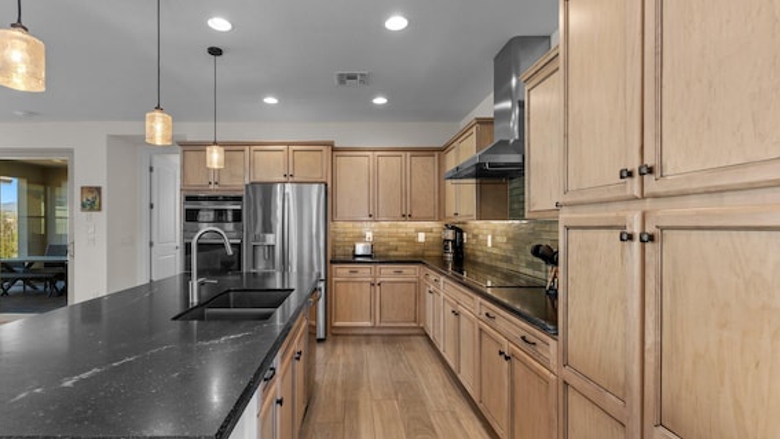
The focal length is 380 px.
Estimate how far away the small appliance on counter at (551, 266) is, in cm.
227.0
